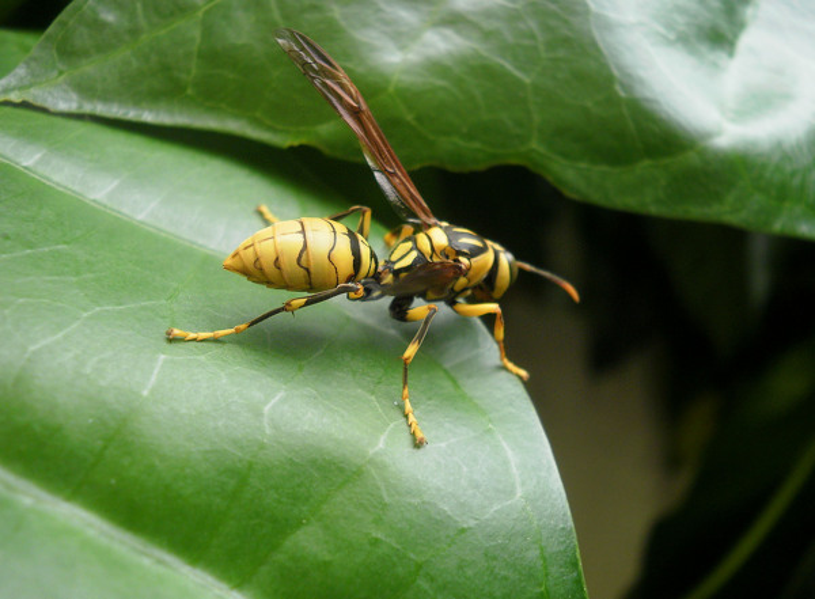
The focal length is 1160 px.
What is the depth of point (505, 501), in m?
0.062
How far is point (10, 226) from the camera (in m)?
0.063
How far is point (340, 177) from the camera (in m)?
0.078
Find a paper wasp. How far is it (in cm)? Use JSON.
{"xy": [351, 253], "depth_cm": 7.4}
